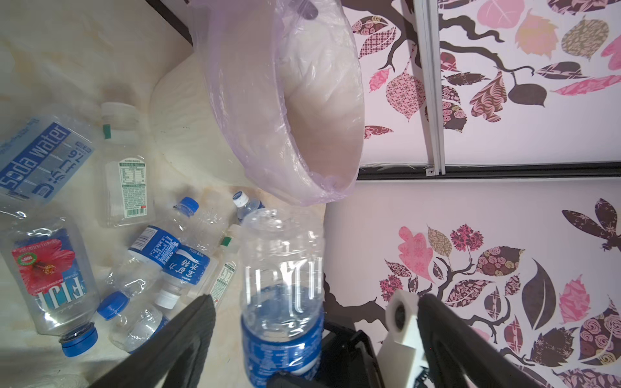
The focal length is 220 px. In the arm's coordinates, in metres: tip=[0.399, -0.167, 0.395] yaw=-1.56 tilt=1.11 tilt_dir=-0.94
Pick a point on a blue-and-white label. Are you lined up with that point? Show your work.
Blue-and-white label: at (156, 244)
Spot straight below the gripper: (77, 242)
Offset right in the image ≈ 0.081 m
Offset up in the image ≈ -0.013 m
Image right, in the arm's axes = (cos(yaw), sin(yaw)) = (cos(-1.56), sin(-1.56)) = (0.011, -1.000)
Image up, in the arm's axes = (-sin(yaw), cos(yaw)) = (1.000, 0.011)
Move = offset right × image right + offset up × image up = 0.081 × (0.011, -1.000) + (-0.013) × (1.000, 0.011) = (-0.012, -0.081) m
New position = tip + move = (0.399, -0.167) + (-0.012, -0.081) = (0.387, -0.248) m
Distance to move = √((-0.012)² + (-0.081)²) = 0.082 m
Lined up (within 0.02 m)? 0.082 ≥ 0.02, so no
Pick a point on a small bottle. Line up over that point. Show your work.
Small bottle: at (136, 318)
Spot straight below the gripper: (77, 242)
Offset right in the image ≈ 0.068 m
Offset up in the image ≈ -0.112 m
Image right, in the arm's axes = (cos(yaw), sin(yaw)) = (cos(-1.56), sin(-1.56)) = (0.011, -1.000)
Image up, in the arm's axes = (-sin(yaw), cos(yaw)) = (1.000, 0.011)
Move = offset right × image right + offset up × image up = 0.068 × (0.011, -1.000) + (-0.112) × (1.000, 0.011) = (-0.111, -0.069) m
New position = tip + move = (0.399, -0.167) + (-0.111, -0.069) = (0.288, -0.236) m
Distance to move = √((-0.111)² + (-0.069)²) = 0.131 m
Lined up before the move (within 0.02 m)? 0.131 ≥ 0.02, so no
